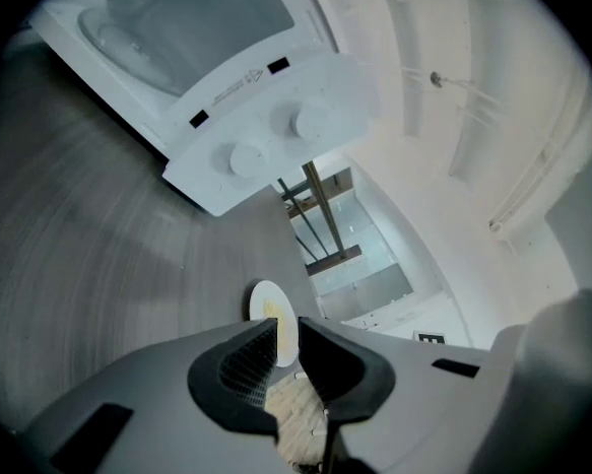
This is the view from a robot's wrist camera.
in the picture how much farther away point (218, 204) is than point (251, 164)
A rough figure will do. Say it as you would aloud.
Thirty-seven millimetres

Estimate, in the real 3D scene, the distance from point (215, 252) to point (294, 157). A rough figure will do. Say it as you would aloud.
One hundred seventy-six millimetres

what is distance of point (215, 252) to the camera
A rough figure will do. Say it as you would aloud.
Two hundred seventeen millimetres

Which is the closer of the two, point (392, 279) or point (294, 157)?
Point (294, 157)

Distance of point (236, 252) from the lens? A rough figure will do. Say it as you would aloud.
Two hundred sixty-four millimetres

